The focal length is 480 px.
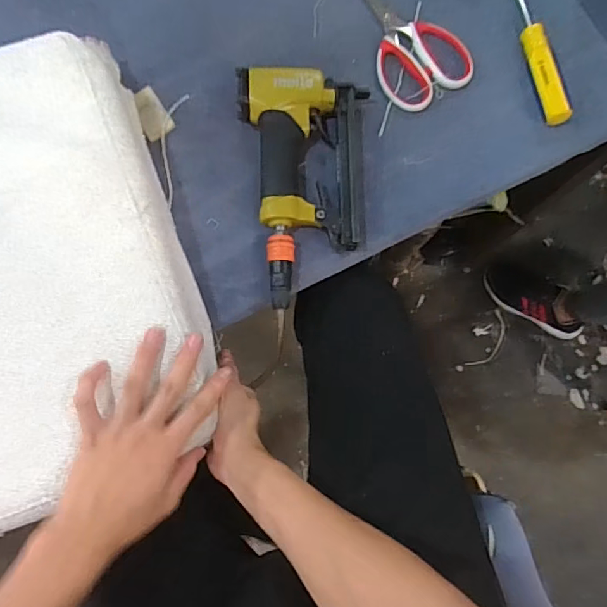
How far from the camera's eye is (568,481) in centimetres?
126.7

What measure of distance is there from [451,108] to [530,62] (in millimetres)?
101

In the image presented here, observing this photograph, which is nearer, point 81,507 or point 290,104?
point 81,507

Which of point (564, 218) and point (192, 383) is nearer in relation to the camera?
point (192, 383)

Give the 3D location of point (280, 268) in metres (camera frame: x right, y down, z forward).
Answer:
(-0.024, -0.037, 0.503)

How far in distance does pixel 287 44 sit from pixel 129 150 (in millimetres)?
242

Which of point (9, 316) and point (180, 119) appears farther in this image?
point (180, 119)

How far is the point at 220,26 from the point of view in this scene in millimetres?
578

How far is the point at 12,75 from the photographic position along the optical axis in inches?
18.15

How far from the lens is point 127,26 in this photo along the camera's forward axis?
582 millimetres

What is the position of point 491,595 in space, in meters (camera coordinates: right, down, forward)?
(0.175, 0.273, 0.445)

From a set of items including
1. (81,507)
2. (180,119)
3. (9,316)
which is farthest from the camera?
(180,119)

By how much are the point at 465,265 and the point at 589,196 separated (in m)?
0.405

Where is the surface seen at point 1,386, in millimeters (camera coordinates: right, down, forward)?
(-271, 74, 421)

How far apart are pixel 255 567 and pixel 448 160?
1.530 feet

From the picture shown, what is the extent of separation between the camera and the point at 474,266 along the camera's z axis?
1.318m

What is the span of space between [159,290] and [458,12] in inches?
18.55

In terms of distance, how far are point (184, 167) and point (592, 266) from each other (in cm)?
124.3

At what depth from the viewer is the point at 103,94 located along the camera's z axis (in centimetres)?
47.0

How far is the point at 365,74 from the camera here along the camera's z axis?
56.6 cm

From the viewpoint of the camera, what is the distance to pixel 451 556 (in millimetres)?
441

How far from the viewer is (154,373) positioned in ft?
1.407

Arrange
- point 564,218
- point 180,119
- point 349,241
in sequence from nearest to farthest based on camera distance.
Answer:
1. point 349,241
2. point 180,119
3. point 564,218
